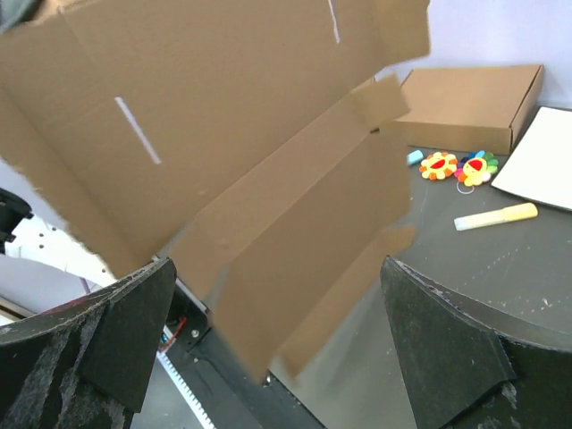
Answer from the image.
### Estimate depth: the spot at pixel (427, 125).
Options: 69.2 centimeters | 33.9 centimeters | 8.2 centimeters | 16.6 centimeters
69.2 centimeters

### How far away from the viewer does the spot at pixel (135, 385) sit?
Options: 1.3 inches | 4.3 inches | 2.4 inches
4.3 inches

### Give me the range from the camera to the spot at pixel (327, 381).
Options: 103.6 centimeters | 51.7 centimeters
51.7 centimeters

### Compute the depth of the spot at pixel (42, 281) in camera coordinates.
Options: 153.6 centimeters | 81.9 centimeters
81.9 centimeters

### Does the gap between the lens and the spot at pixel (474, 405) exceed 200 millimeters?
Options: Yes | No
No

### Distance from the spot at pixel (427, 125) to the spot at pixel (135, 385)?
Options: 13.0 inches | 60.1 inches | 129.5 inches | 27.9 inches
27.9 inches

